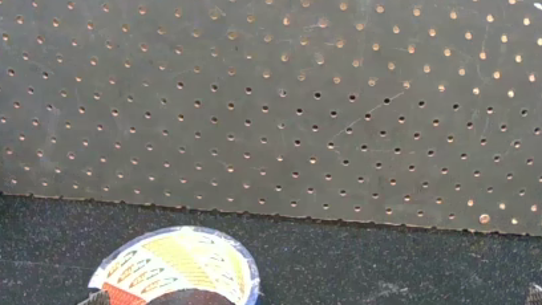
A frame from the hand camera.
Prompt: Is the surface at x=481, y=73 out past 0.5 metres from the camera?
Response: No

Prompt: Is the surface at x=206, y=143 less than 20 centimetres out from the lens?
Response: No

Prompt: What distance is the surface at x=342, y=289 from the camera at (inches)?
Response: 11.5 inches

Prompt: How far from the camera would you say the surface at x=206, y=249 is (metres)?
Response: 0.272 metres

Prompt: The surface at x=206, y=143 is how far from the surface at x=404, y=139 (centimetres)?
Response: 15.2 centimetres

